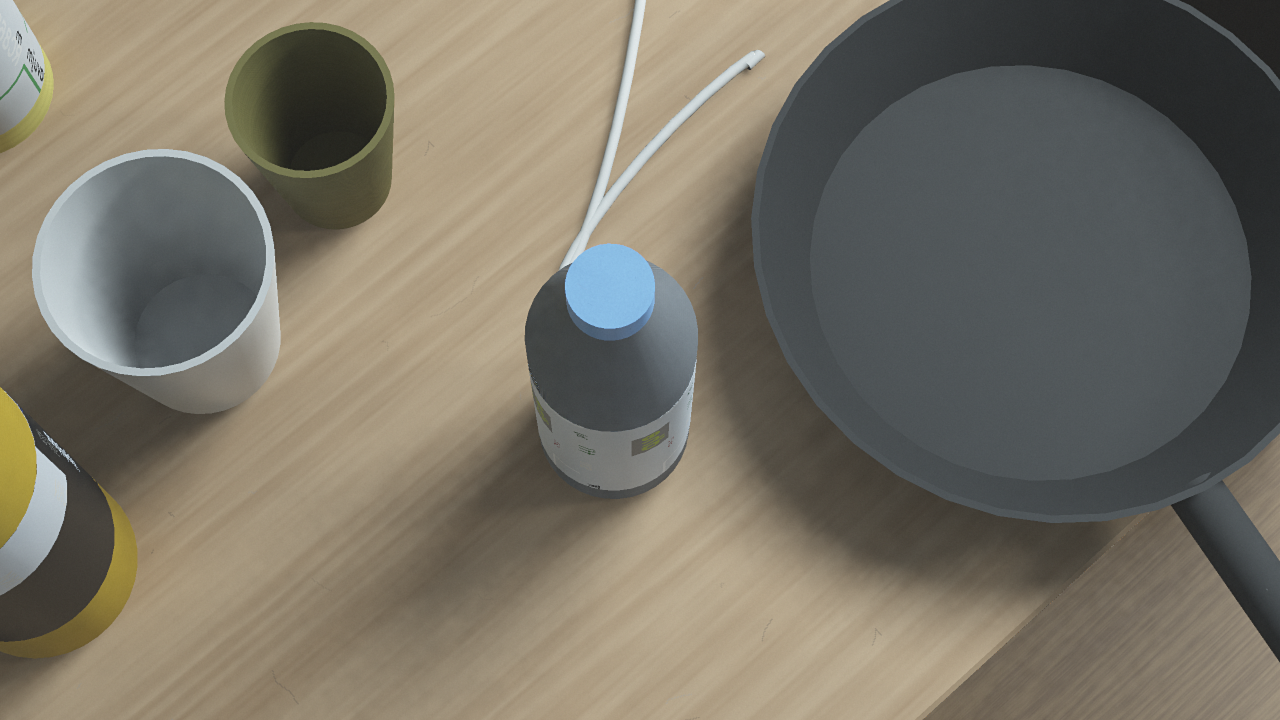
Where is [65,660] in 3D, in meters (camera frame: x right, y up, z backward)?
(-0.229, -0.120, -0.830)

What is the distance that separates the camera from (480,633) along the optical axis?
834 millimetres

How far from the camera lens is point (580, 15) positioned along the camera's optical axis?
915mm

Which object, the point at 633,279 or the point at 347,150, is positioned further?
the point at 347,150

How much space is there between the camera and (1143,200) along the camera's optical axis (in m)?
0.886

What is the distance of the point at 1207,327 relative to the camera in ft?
2.853

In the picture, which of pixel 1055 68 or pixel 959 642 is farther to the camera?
pixel 1055 68

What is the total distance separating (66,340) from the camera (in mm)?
766

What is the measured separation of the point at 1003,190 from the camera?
0.887 metres

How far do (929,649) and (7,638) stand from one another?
0.358m

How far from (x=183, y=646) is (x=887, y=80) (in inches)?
14.80

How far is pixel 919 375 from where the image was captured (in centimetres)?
86.3

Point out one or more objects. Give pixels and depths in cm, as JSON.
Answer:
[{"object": "pan", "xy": [1039, 260], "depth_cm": 87.8}, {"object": "bottle", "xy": [612, 371], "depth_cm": 71.8}]

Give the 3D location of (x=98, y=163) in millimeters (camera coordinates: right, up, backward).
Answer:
(-232, 84, -894)

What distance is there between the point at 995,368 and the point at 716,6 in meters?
0.203

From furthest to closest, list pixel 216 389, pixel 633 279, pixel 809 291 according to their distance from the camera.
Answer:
pixel 809 291 → pixel 216 389 → pixel 633 279

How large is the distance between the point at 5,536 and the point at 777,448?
316 mm

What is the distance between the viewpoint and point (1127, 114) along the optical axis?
89.8 cm
